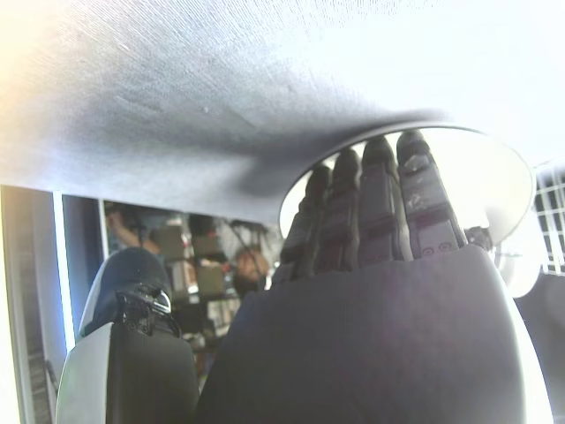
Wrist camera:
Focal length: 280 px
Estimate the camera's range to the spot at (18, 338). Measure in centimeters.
38.5
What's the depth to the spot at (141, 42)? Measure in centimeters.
7.8
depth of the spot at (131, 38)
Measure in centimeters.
7.5
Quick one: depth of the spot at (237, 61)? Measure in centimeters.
9.4
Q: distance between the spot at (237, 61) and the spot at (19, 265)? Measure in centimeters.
53.5
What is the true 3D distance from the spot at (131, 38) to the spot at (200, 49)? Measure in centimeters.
1.9
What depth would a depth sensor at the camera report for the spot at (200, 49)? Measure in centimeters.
8.5
